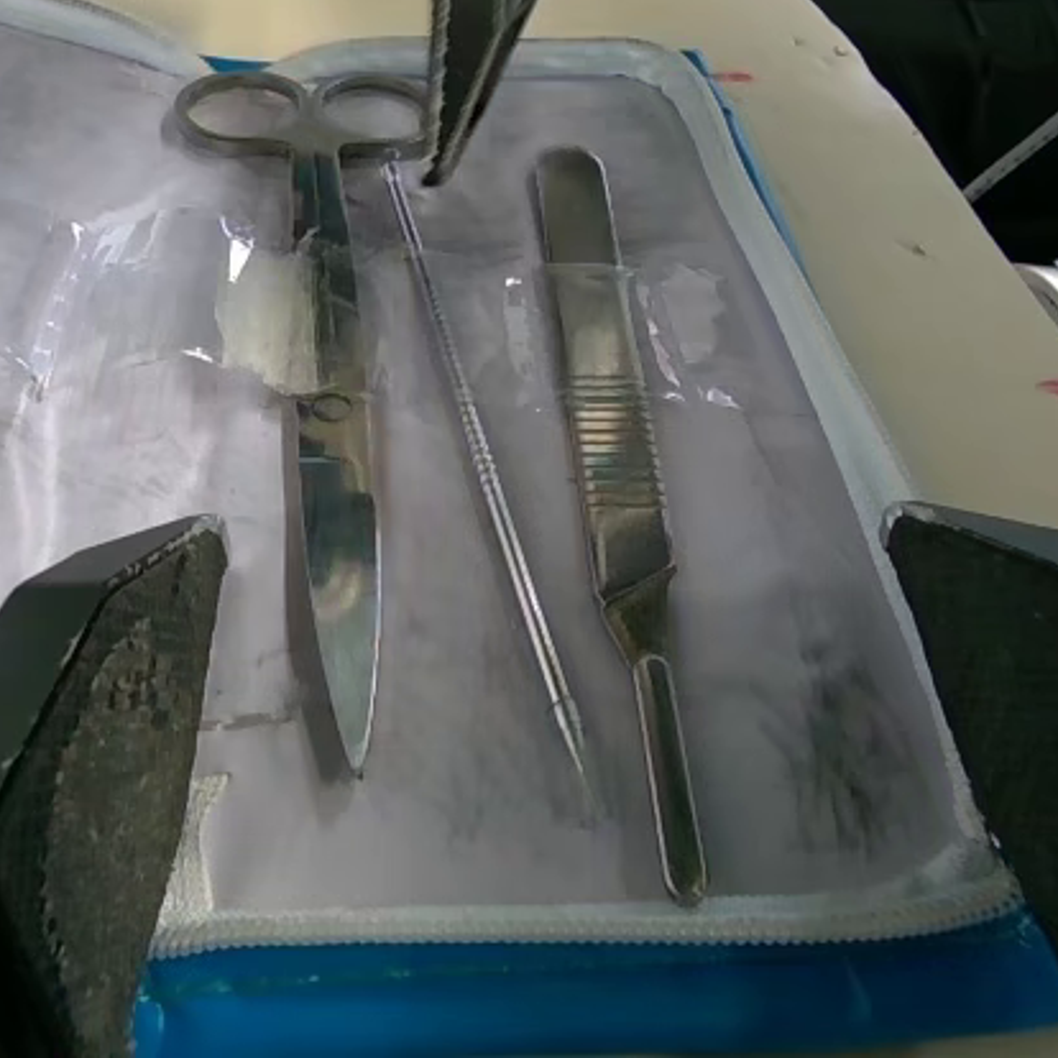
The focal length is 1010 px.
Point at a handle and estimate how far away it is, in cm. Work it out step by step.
Position in the image: (652, 675)
Edges: (651, 654), (689, 905)
Span in pixels = sqrt((689 - 651)^2 + (905 - 654)^2) = 254 px
True span ≈ 2.4 cm
Distance = focal length * true span / span in pixels = 1010 * 2.4 / 254 = 9.5 cm
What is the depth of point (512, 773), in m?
0.09
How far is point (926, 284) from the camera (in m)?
0.16
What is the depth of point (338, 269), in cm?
14.4
